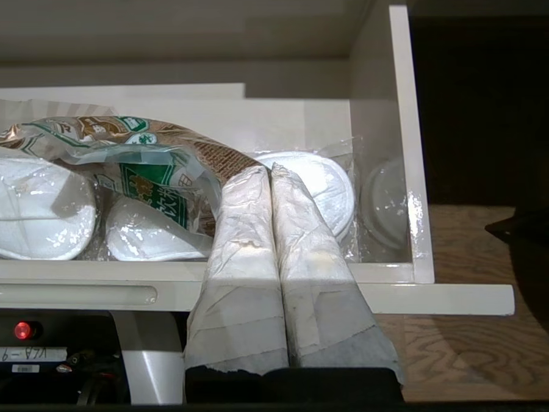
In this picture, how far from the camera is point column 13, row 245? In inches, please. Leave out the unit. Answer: 15.5
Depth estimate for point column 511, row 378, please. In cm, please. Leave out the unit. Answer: 83.4
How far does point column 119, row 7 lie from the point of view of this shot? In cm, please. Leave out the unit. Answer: 38.6
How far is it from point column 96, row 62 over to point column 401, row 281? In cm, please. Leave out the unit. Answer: 43.4
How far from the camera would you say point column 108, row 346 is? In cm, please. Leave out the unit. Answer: 54.8
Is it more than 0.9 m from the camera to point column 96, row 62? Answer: No
